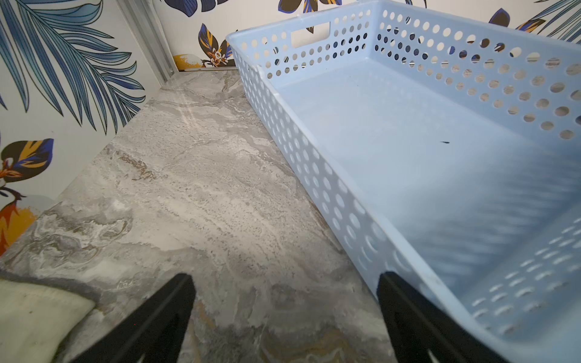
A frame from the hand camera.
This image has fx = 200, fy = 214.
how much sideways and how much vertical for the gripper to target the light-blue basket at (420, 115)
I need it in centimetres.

17.3 right and 3.0 up

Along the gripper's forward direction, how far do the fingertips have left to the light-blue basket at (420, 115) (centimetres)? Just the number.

19.9

